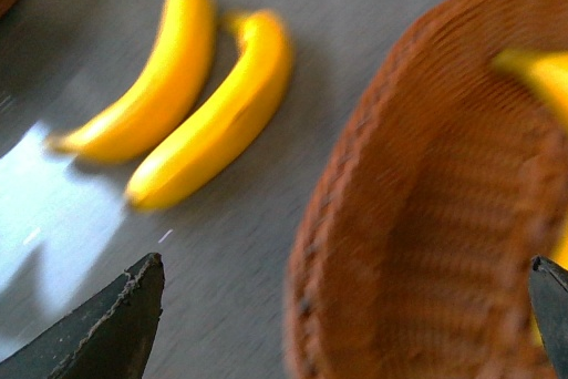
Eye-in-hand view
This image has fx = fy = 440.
If the hand keeps moving straight where it points, how far until the fingertips are level with the basket at (444, 188)? (Unit: cm) 14.5 cm
